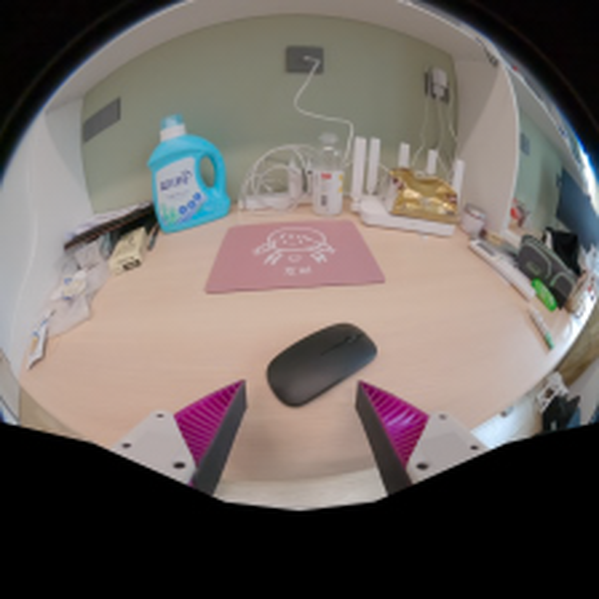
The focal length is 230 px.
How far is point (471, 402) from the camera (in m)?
0.176
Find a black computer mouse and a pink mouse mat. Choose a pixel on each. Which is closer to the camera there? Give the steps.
Black computer mouse: at (322, 362), depth ≈ 20.7 cm
Pink mouse mat: at (295, 255), depth ≈ 37.2 cm
Comparison: 20.7 < 37.2
Closer to the camera: black computer mouse
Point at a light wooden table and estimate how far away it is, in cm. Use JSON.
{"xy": [161, 335], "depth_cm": 25.5}
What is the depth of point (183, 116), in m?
0.386
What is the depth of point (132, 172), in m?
0.453
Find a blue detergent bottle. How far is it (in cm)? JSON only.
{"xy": [185, 177], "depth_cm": 40.3}
